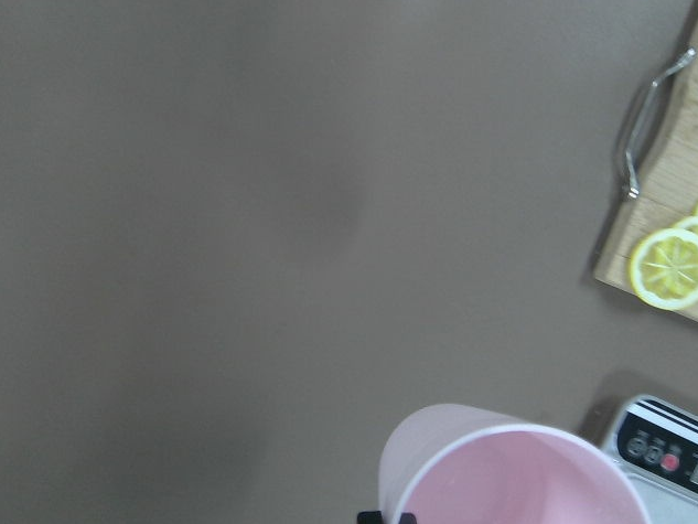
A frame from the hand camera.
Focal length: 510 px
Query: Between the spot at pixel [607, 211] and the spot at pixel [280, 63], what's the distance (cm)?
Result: 25.8
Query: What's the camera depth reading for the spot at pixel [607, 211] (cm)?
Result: 37.8
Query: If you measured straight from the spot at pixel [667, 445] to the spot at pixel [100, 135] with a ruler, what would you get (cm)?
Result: 45.5
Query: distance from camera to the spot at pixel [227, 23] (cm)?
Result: 34.6
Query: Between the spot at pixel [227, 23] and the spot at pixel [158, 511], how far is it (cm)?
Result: 34.1
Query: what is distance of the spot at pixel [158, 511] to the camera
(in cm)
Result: 36.1
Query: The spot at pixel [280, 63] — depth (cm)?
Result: 35.0
